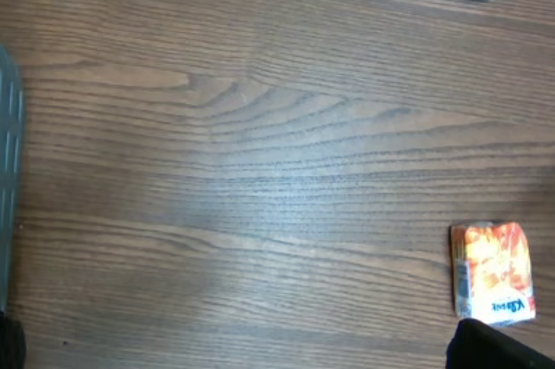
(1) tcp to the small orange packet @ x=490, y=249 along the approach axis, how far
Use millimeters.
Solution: 220 mm
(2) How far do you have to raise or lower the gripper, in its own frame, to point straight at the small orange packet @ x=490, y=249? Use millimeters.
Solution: Down 131 mm
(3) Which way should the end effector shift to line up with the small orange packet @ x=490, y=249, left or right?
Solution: Right
